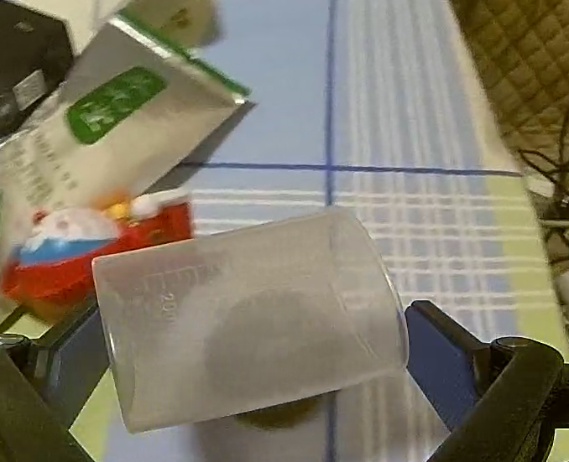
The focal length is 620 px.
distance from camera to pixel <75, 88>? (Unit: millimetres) 261
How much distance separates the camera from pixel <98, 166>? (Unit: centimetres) 24.9
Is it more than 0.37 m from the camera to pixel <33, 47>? No
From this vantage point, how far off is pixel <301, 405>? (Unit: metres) 0.213
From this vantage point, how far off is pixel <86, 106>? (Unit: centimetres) 25.0
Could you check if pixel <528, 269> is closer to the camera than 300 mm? Yes
